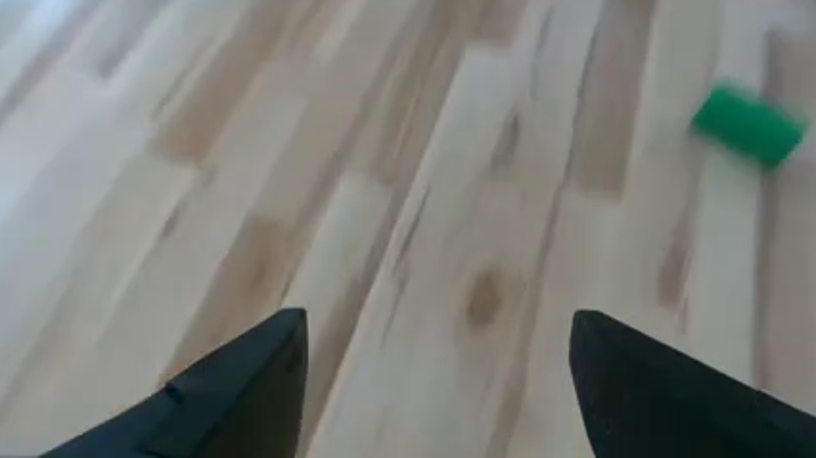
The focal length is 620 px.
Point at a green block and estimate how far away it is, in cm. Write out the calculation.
Position in the image: (736, 119)
Endpoints: (705, 103), (794, 148)
Span in pixels = √((794 − 705)² + (148 − 103)²) = 100 px
Real span ≈ 6.4 cm
Distance from the camera = focal length × real span / span in pixels = 620 × 6.4 / 100 = 39.7 cm
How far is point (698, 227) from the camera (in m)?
0.40
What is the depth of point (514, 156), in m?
0.42
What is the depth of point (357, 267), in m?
0.37
